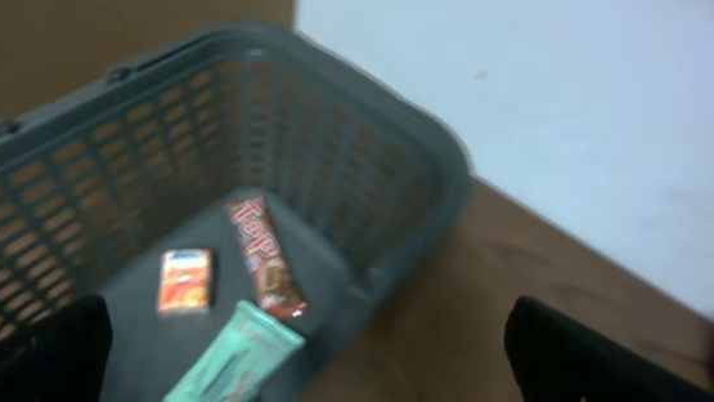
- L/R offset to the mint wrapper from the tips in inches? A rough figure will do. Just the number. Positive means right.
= -3
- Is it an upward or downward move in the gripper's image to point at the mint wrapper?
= down
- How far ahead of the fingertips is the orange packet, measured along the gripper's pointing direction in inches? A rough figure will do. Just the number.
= 12
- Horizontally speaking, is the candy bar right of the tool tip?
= No
